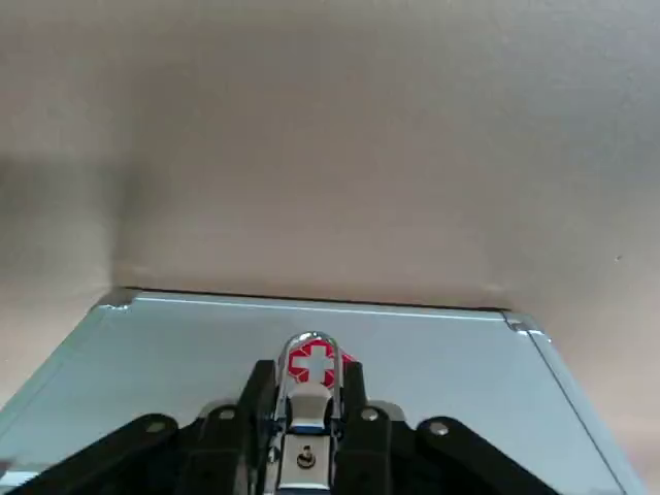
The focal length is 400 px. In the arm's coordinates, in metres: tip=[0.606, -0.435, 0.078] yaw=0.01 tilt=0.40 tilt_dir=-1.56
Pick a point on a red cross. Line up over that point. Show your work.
Red cross: at (310, 364)
Spot straight below the gripper: (310, 382)
Offset right in the picture ≈ -0.001 m
Offset up in the picture ≈ -0.010 m, ignoring height (the point only appears above the landing spot because of the viewpoint)
Picture right, in the arm's axes = (cos(yaw), sin(yaw)) = (cos(0.01), sin(0.01)) = (1.000, 0.010)
Picture up, in the arm's axes = (-sin(yaw), cos(yaw)) = (-0.010, 1.000)
Move = offset right × picture right + offset up × picture up = -0.001 × (1.000, 0.010) + (-0.010) × (-0.010, 1.000) = (-0.001, -0.010) m
New position = tip + move = (0.606, -0.435) + (-0.001, -0.010) = (0.605, -0.445) m
Length of the move = √((-0.001)² + (-0.010)²) = 0.010 m
Lined up before the move (within 0.02 m)? 0.010 < 0.02, so yes
